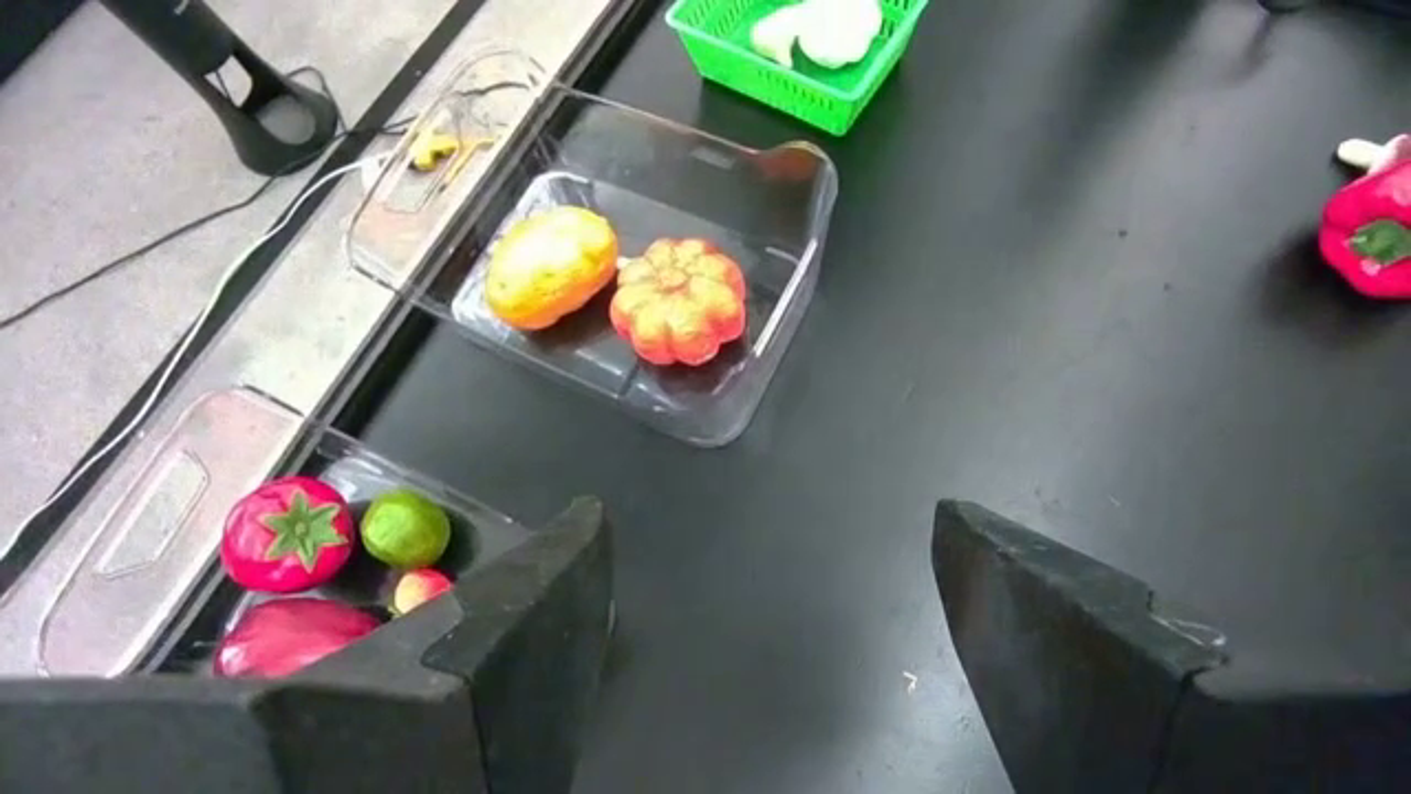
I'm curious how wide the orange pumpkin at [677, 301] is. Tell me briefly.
The orange pumpkin at [677, 301] has a width of 7.7 centimeters.
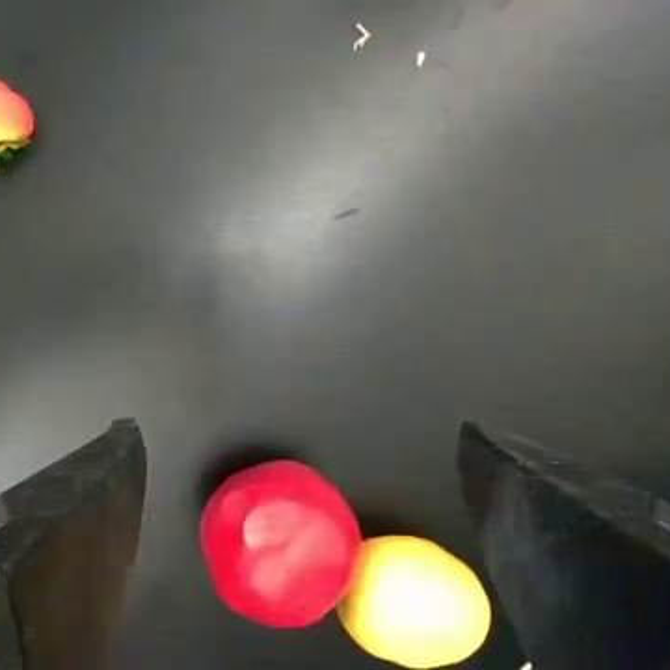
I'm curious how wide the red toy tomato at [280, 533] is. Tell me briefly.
The red toy tomato at [280, 533] has a width of 6.6 centimeters.
